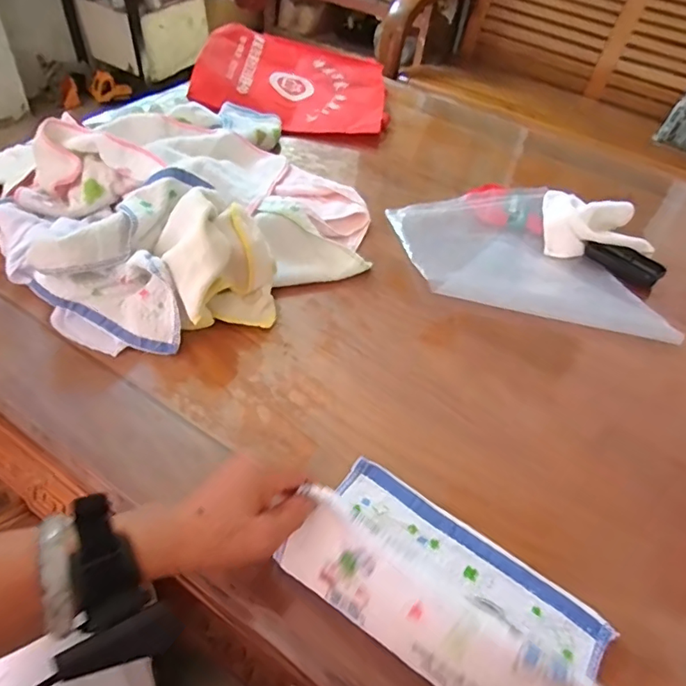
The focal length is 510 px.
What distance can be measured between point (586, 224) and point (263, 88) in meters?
0.669

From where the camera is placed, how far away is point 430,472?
534mm

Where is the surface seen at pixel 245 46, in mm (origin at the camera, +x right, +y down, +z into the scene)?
(-201, -611, 1054)

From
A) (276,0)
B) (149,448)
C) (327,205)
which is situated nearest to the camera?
(149,448)

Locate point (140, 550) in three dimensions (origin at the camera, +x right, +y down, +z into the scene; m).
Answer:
(-0.129, 0.132, 0.325)

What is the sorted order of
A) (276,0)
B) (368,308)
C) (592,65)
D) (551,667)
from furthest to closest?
(276,0)
(592,65)
(368,308)
(551,667)

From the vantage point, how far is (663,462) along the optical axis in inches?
21.57

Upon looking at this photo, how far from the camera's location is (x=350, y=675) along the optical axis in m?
0.487

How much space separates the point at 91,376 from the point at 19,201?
10.35 inches

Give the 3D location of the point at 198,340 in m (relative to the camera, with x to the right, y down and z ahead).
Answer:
(-0.173, -0.003, 0.613)

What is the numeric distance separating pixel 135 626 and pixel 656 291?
30.26 inches

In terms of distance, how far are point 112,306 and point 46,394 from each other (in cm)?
12.6

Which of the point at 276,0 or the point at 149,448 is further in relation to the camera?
the point at 276,0

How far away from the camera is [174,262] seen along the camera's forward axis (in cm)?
55.9

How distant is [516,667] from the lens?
330 mm

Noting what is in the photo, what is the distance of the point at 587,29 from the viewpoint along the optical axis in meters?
1.678

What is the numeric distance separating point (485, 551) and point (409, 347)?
0.824 ft

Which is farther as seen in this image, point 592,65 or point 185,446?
point 592,65

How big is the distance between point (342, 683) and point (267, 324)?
15.28 inches

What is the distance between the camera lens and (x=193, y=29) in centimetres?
191.1

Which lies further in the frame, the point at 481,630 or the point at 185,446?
the point at 185,446

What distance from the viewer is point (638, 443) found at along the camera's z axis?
0.561m

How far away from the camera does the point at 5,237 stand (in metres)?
0.646
